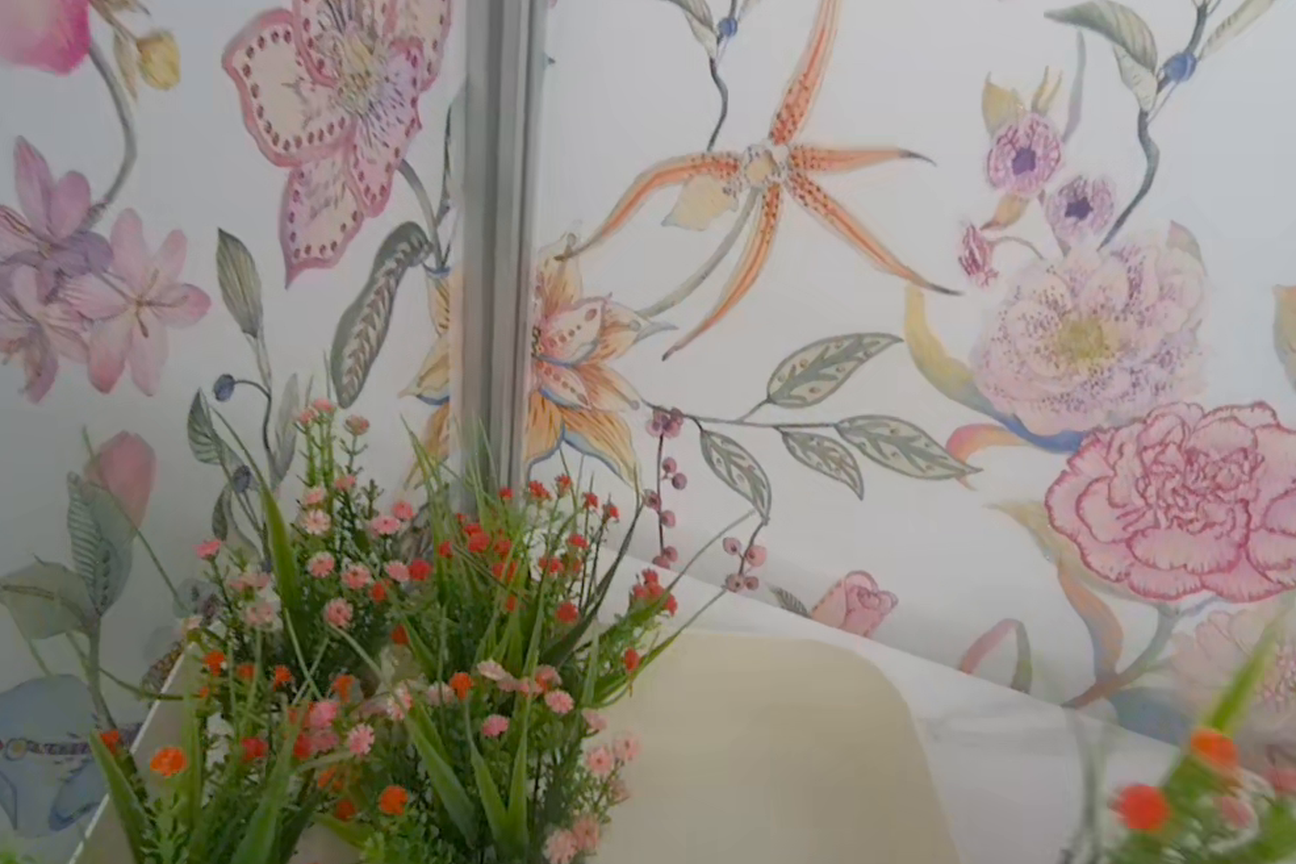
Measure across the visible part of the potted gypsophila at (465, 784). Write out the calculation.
Real size ~ 8.6 cm
Edge pixels: (367, 770), (615, 807)
Size in the image = sqrt((615 - 367)**2 + (807 - 770)**2) = 251 px
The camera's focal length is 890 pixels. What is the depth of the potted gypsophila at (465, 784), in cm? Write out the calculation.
Distance = focal length * real size / size in the image = 890 * 8.6 / 251 = 30.5 cm
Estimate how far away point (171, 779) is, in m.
0.27
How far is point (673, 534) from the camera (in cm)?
64.6
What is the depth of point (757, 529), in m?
0.62
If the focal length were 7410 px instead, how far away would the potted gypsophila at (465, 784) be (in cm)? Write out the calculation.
Distance = focal length * real size / size in the image = 7410 * 8.6 / 251 = 253.9 cm
